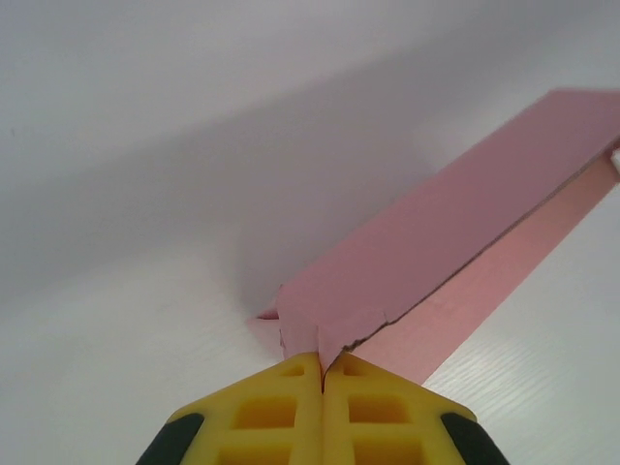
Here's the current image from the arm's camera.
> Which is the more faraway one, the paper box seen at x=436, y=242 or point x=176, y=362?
point x=176, y=362
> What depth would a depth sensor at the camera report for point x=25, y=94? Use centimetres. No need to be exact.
approximately 21 cm
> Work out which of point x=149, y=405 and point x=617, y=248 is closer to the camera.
point x=149, y=405
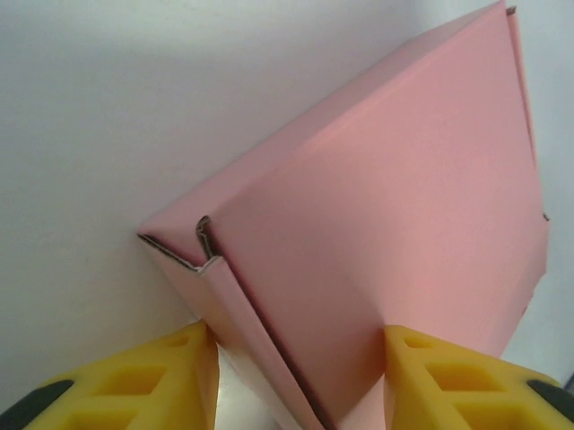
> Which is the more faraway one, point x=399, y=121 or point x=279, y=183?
point x=399, y=121
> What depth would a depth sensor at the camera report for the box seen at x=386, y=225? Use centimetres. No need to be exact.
approximately 9 cm
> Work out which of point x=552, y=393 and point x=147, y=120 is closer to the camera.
point x=552, y=393
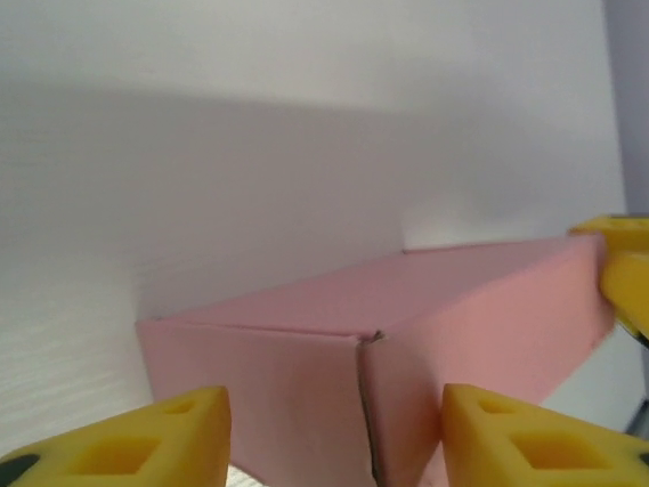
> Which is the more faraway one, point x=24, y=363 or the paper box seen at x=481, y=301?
point x=24, y=363
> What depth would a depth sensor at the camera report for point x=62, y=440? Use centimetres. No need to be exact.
approximately 7 cm
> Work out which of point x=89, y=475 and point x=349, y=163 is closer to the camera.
point x=89, y=475
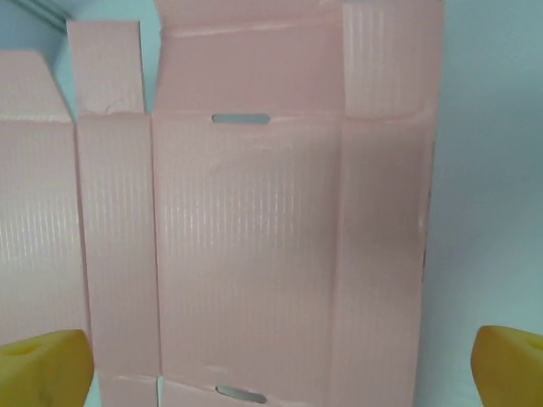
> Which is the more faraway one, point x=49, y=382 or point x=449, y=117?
point x=449, y=117
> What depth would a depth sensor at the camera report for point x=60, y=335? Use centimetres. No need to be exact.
approximately 9 cm
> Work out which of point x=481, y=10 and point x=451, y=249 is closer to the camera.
point x=451, y=249
